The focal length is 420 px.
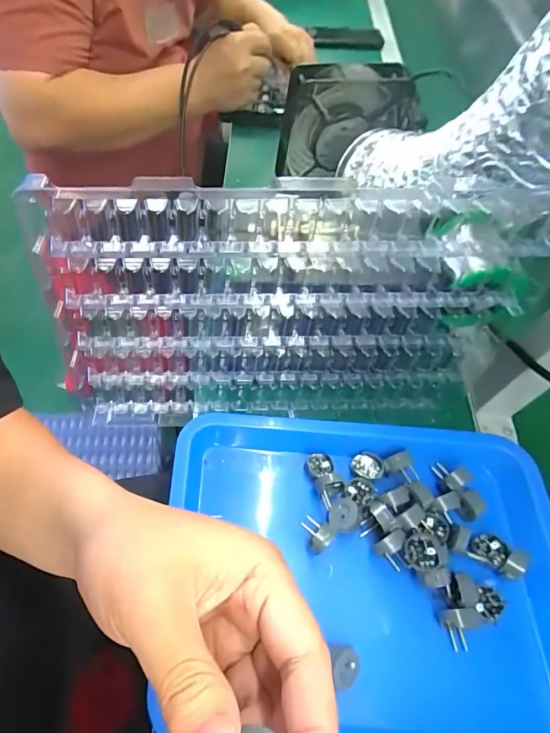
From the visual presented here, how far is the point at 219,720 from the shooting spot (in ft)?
0.40

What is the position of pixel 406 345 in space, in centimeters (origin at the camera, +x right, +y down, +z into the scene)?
(10.5, -1.2, 39.9)

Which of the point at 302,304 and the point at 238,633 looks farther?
the point at 302,304

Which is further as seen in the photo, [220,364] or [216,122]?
[216,122]

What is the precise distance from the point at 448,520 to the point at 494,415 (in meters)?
0.14

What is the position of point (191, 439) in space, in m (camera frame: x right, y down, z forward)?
(-0.087, 0.076, 0.401)

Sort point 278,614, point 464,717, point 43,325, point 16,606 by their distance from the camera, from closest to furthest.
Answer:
point 278,614
point 16,606
point 464,717
point 43,325

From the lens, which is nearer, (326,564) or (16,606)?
(16,606)

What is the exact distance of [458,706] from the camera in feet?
1.04

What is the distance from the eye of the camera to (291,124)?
62.5 cm

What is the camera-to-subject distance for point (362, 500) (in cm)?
40.0

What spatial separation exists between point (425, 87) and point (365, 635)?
259.1cm

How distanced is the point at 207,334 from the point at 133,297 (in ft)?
0.24

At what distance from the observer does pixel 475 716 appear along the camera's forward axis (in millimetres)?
314

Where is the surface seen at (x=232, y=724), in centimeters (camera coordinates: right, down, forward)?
(-1.5, 11.4, 12.1)

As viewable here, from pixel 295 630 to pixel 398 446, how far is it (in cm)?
29.8

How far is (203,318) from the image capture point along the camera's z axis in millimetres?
351

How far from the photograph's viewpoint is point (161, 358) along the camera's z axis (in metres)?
0.38

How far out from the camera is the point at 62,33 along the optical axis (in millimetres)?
520

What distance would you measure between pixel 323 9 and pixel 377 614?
147.2 centimetres

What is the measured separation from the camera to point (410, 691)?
12.70 inches

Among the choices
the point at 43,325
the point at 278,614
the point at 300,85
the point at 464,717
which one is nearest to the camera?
the point at 278,614

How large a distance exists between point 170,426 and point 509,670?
13.59 inches
